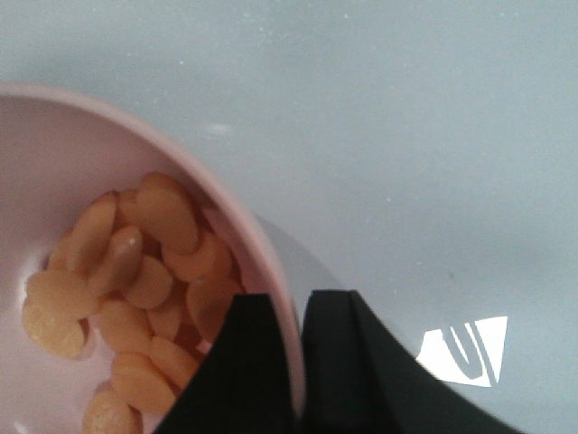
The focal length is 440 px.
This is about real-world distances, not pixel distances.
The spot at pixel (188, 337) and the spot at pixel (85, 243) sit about four centimetres from each other.
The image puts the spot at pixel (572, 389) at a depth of fourteen centimetres.
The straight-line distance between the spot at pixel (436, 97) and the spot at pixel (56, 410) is sixteen centimetres.
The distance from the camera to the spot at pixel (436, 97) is fourteen centimetres.
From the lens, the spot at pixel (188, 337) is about fourteen centimetres away.
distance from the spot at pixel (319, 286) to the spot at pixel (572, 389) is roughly eight centimetres
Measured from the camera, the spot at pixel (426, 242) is fourteen centimetres away.
